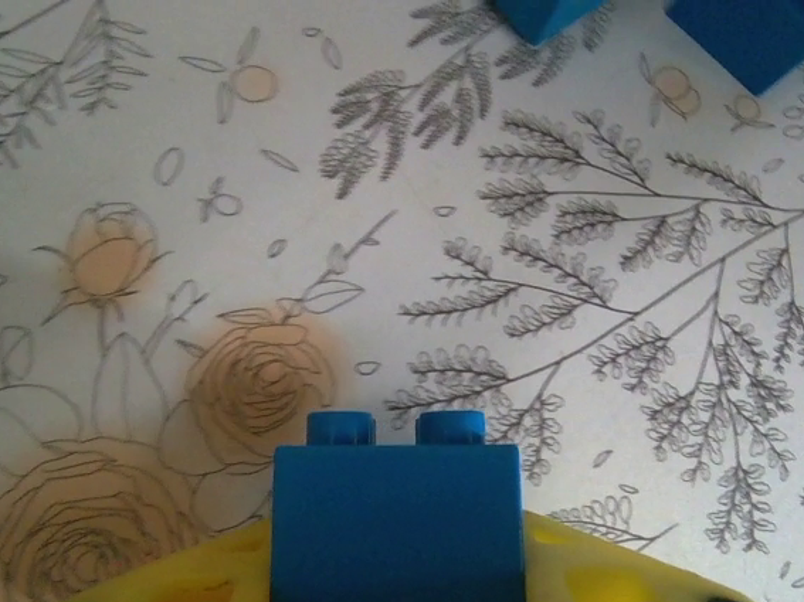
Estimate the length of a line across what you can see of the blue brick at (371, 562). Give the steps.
True span ≈ 3.2 cm
Opposite edges: (272, 562), (523, 562)
Apparent span = 523 - 272 = 251 px
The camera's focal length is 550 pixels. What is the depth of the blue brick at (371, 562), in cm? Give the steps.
Distance = focal length * true span / apparent span = 550 * 3.2 / 251 = 7.0 cm
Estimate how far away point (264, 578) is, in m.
0.070
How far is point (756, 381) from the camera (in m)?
0.120
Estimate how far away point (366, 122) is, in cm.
11.9
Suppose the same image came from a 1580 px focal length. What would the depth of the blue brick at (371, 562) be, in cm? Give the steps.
Distance = focal length * true span / apparent span = 1580 * 3.2 / 251 = 20.1 cm
